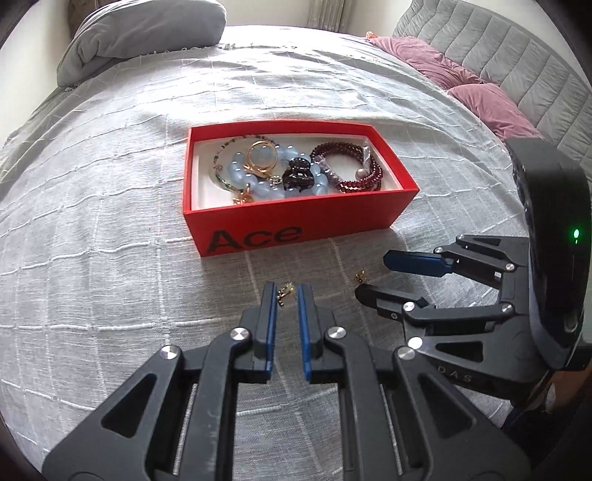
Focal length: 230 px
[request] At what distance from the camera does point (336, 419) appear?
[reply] 11.4 cm.
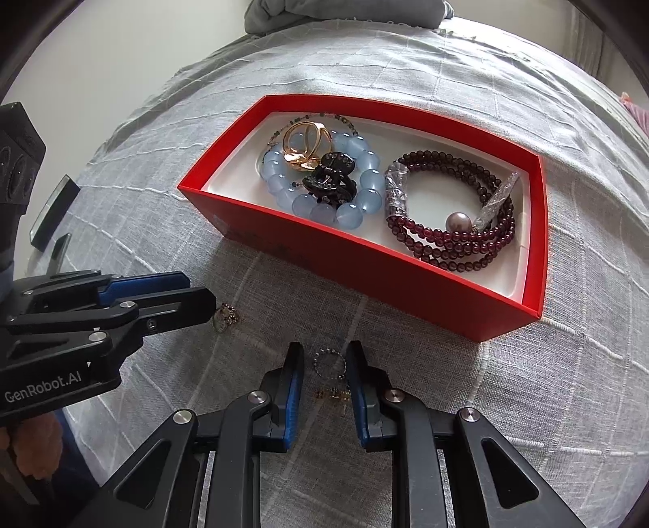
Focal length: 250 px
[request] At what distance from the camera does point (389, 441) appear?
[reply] 6.5 cm.
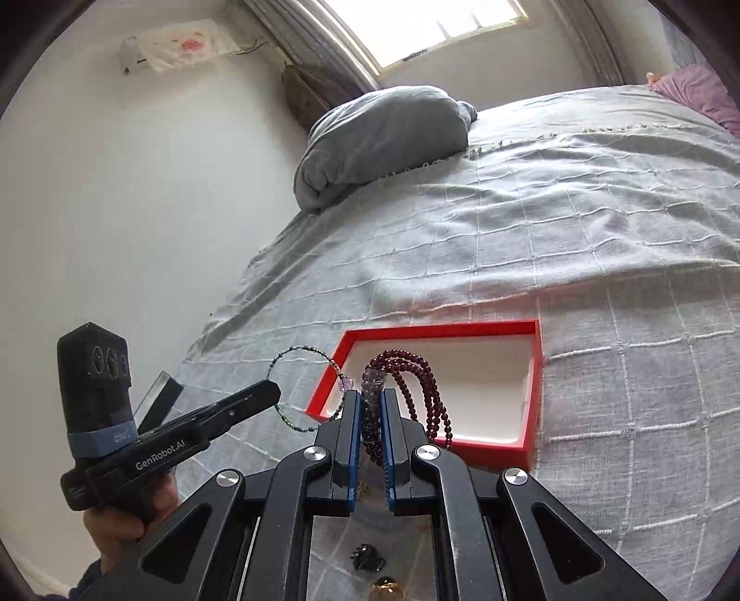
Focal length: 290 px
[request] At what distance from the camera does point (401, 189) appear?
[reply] 63.7 cm.
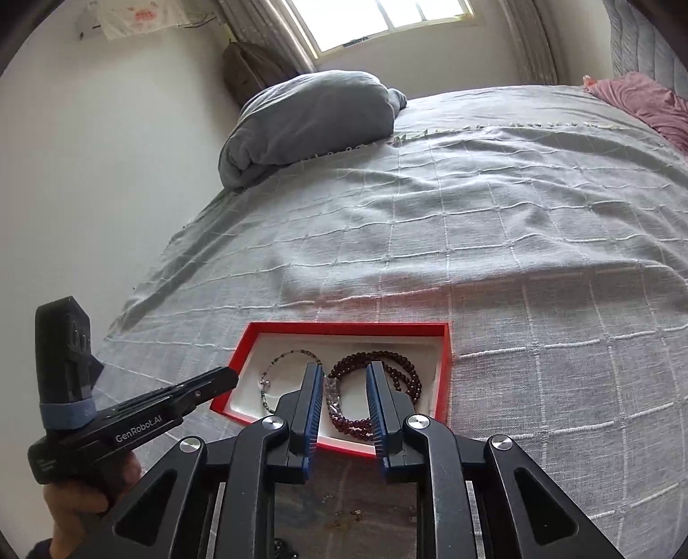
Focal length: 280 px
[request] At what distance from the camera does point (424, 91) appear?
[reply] 168.8 cm.
